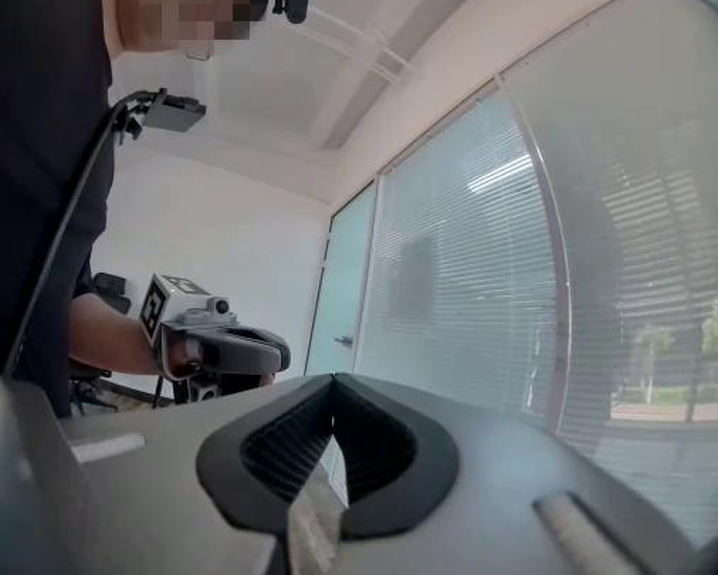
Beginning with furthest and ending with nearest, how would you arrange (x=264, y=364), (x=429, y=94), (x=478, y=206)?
(x=429, y=94) > (x=478, y=206) > (x=264, y=364)

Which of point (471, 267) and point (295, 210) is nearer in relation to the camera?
point (471, 267)

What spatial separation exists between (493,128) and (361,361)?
52.69 inches

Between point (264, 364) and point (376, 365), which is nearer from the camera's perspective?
point (264, 364)

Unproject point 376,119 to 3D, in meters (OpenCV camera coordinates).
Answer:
(0.196, -1.523, 1.646)

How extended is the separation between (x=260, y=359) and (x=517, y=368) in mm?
710

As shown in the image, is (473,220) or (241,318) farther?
(241,318)

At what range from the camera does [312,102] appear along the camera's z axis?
170.7 centimetres

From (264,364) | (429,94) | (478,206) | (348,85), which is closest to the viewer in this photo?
(264,364)

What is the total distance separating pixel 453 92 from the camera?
0.883 m

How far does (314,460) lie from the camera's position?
84 mm

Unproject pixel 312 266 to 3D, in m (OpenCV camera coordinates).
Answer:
(-0.450, -0.207, 2.058)

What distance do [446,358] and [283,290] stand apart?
151.6 centimetres

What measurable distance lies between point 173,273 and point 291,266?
3.424 ft

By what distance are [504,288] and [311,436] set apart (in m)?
0.764

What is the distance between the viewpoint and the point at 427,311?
92.5 cm

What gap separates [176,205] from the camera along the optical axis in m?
1.422

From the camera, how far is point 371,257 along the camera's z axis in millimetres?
1374

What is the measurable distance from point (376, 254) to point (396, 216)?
263 millimetres

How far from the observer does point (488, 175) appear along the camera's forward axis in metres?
0.738

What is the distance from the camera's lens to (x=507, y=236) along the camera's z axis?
664mm

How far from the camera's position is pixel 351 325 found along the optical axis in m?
1.423

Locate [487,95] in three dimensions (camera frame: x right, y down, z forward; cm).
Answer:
(63.5, -87.8, 72.0)
